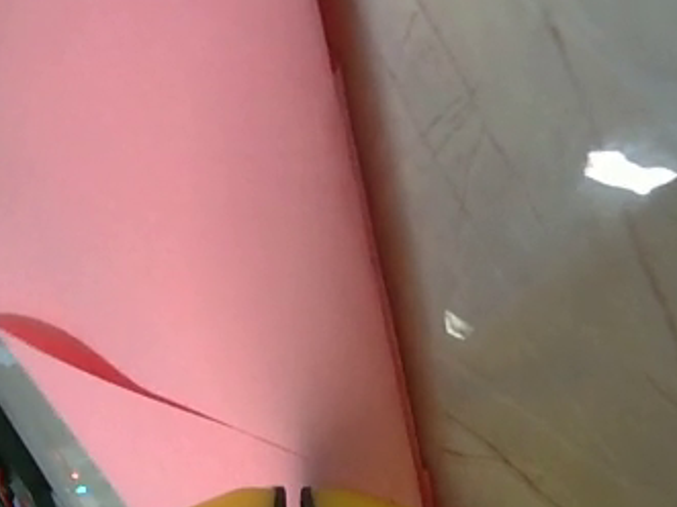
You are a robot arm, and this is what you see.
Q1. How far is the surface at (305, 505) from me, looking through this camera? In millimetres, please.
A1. It's about 87 mm away.

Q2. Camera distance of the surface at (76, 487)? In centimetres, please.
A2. That's 32.6 cm.

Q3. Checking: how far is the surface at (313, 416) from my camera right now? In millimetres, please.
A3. Depth: 94 mm.

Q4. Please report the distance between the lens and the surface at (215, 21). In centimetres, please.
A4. Roughly 7.5 cm from the viewpoint.

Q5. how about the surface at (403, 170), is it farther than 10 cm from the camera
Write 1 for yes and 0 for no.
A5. 0

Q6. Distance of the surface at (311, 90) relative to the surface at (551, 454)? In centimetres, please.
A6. About 3.7 cm, straight-line.

